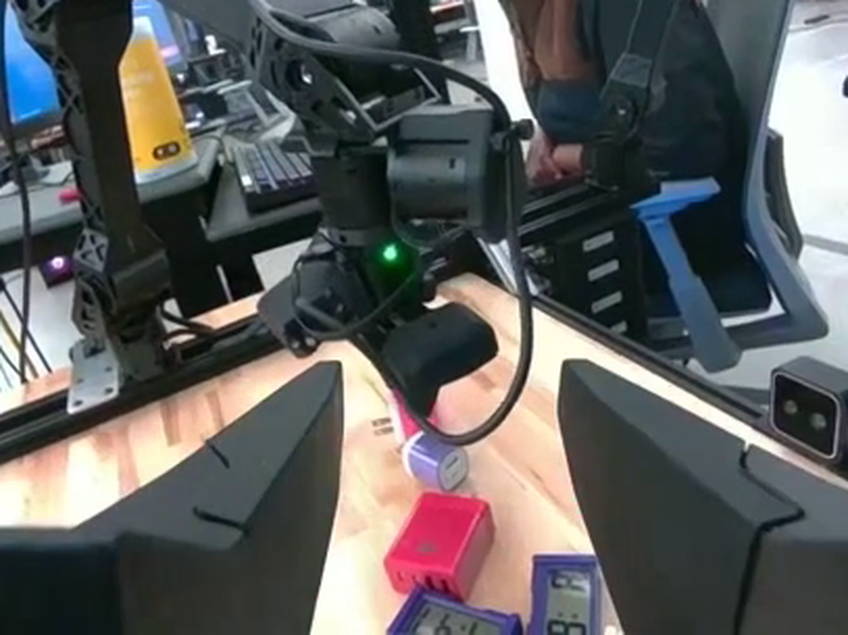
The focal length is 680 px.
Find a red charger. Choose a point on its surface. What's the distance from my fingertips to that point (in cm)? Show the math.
Where the fingertips would meet: pixel (456, 384), depth ~ 11.0 cm
Red charger: pixel (444, 540), depth ~ 38.0 cm
Forward = object depth - fingertip depth = 38.0 - 11.0 = 27.0 cm
Right of the fingertips ~ 1.9 cm
Down from the fingertips ~ 13.5 cm
Distance = sqrt(forward**2 + right**2 + down**2) = sqrt(27.0**2 + 1.9**2 + 13.5**2) = 30.2 cm
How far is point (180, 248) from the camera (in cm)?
95.0
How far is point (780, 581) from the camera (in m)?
0.055
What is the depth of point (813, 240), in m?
2.343
